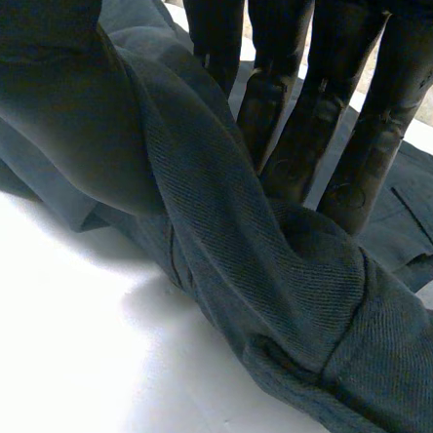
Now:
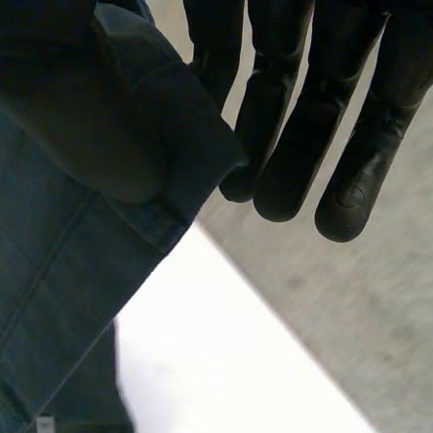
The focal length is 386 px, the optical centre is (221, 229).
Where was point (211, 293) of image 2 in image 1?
out of view
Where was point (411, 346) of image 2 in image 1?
out of view
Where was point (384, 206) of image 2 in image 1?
out of view
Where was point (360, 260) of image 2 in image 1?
out of view
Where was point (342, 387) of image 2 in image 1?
out of view
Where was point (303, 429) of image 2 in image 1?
out of view
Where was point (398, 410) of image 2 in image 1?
out of view
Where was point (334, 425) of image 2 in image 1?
out of view
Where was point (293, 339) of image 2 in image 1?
out of view
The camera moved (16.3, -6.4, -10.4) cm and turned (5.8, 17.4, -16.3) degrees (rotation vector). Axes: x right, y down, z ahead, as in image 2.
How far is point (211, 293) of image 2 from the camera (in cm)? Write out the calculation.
In image 1: out of view, so can't triangulate
Depth ≈ 64.0 cm
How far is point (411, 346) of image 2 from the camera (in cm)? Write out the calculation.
In image 1: out of view, so can't triangulate
Depth ≈ 64.6 cm
